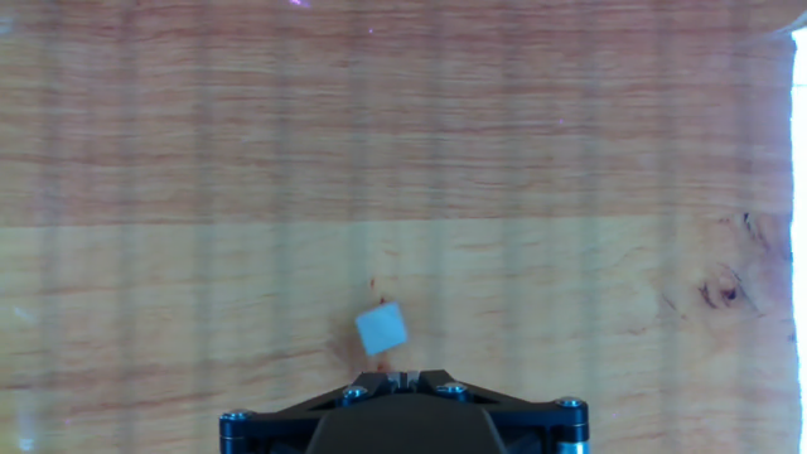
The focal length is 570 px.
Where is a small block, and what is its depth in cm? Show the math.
Position in the image: (380, 323)
Endpoints: (361, 335), (403, 321)
Size in the image = sqrt((403 - 361)**2 + (335 - 321)**2) = 44 px
Physical size ~ 2.3 cm
Distance = focal length * physical size / size in the image = 570 * 2.3 / 44 = 29.8 cm
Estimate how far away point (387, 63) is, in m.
0.299
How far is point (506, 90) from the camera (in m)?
0.299
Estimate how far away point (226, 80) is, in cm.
30.0
